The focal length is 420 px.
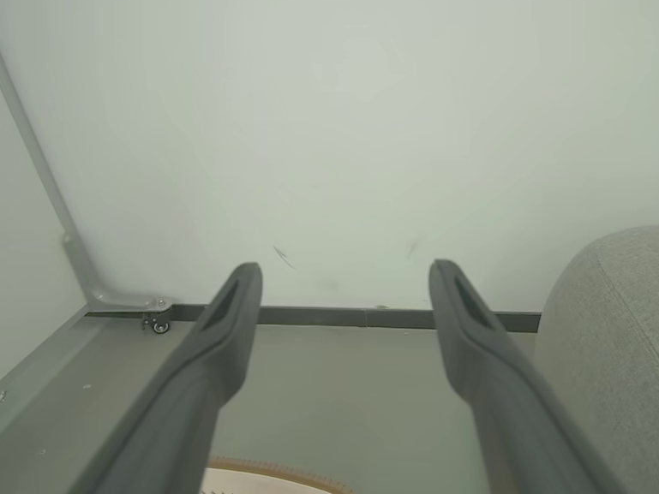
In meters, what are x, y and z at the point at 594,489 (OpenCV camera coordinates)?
(0.038, 0.034, 0.056)

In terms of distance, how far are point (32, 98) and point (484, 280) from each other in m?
0.97

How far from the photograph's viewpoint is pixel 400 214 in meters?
0.81

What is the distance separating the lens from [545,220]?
74.9 cm

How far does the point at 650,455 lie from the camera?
28.3 centimetres

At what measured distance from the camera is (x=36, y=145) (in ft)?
3.02

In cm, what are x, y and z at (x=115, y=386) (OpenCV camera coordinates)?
(-45.8, 29.8, 87.3)

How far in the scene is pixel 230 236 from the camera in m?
0.91

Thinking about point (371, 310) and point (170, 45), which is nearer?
point (170, 45)

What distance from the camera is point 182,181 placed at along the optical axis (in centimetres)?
87.7

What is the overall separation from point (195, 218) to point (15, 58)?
1.498 ft

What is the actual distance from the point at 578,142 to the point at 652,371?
46.8cm

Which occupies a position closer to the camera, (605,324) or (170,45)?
(605,324)

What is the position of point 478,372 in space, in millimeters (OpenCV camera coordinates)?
(29, 25, 81)

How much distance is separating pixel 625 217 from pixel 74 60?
1.02 m

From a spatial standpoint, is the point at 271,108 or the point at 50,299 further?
the point at 50,299

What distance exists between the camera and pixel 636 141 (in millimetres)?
663

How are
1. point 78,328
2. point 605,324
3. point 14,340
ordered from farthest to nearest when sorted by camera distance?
point 78,328 > point 14,340 > point 605,324

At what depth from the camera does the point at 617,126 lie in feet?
2.16

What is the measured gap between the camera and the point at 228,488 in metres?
0.51

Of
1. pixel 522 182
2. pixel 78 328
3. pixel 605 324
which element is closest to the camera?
pixel 605 324

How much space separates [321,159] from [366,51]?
18.8 cm

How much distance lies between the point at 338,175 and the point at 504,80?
30.3 cm
